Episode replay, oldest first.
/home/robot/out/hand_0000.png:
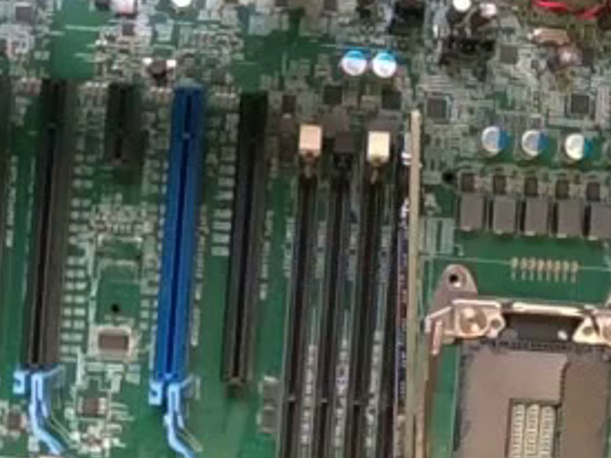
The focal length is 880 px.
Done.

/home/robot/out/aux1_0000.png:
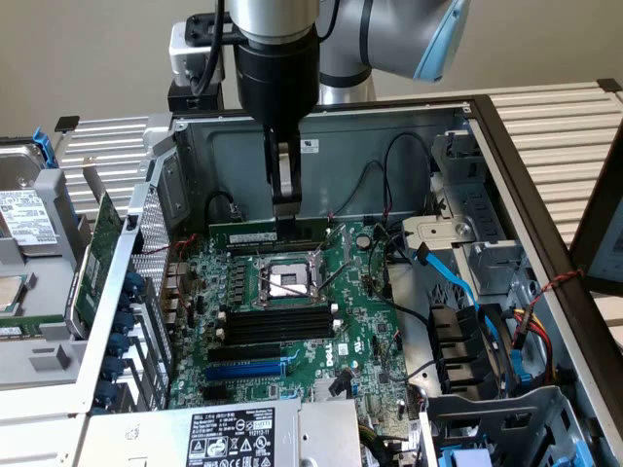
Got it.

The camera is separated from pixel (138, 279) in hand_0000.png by 28.0cm.
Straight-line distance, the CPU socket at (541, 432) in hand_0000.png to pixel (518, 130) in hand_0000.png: 9.7cm.
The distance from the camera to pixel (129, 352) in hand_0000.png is 27.9cm.
